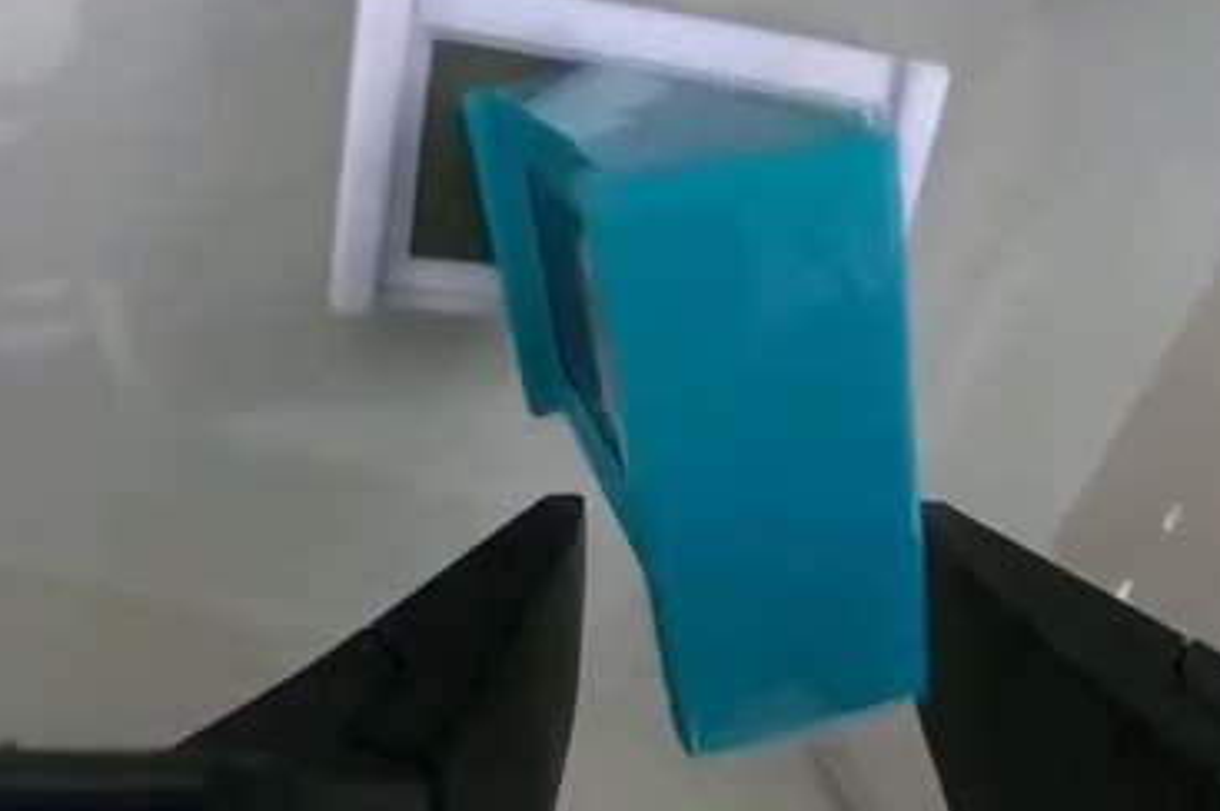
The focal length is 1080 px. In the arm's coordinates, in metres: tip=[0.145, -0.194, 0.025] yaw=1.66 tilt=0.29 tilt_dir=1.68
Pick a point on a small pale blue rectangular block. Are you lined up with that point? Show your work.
Small pale blue rectangular block: at (689, 201)
Going straight down, the gripper lands at: (639, 416)
Gap right in the image ≈ -0.016 m (measured in the arm's xy plane; from this camera angle, the point appears right of the landing spot)
Gap up in the image ≈ 0.042 m
Image right, in the arm's axes = (cos(yaw), sin(yaw)) = (cos(1.66), sin(1.66)) = (-0.089, 0.996)
Image up, in the arm's axes = (-sin(yaw), cos(yaw)) = (-0.996, -0.089)
Move = gap right × image right + gap up × image up = -0.016 × (-0.089, 0.996) + 0.042 × (-0.996, -0.089) = (-0.040, -0.020) m
Goal = tip + move = (0.145, -0.194) + (-0.040, -0.020) = (0.105, -0.214) m
Distance to move = √((-0.040)² + (-0.020)²) = 0.045 m
Lined up (within 0.02 m)? 0.045 ≥ 0.02, so no
